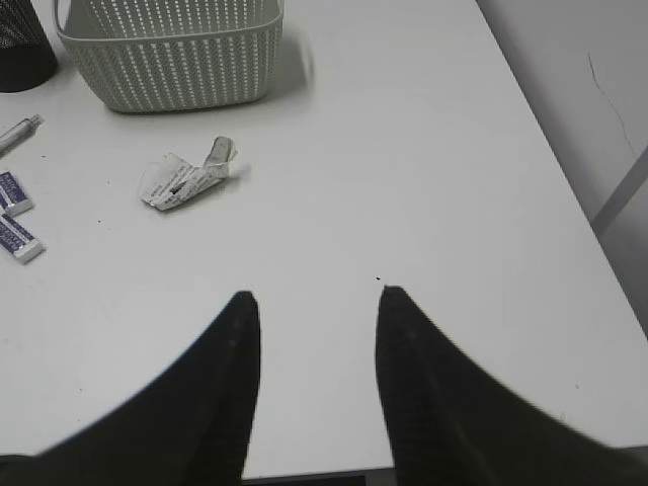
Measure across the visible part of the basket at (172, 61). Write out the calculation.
Real size ≈ 18.2 cm
Edges: (71, 57), (274, 57)
Size in the image = 274 − 71 = 203 px
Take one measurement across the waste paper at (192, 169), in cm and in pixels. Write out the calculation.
Real size ≈ 9.2 cm
Edges: (141, 199), (234, 146)
Size in the image = √((234 − 141)² + (199 − 146)²) = 107 px
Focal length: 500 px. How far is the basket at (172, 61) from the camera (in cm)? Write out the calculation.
Distance from the camera = focal length × real size / size in the image = 500 × 18.2 / 203 = 44.8 cm
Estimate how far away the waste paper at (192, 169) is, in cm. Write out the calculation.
Distance from the camera = focal length × real size / size in the image = 500 × 9.2 / 107 = 43.0 cm
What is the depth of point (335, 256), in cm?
40.2
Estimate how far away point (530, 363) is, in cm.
35.0
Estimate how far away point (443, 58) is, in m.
0.575
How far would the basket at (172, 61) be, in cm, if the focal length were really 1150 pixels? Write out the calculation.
Distance from the camera = focal length × real size / size in the image = 1150 × 18.2 / 203 = 103.1 cm
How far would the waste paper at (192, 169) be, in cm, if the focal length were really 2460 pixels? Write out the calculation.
Distance from the camera = focal length × real size / size in the image = 2460 × 9.2 / 107 = 211.5 cm
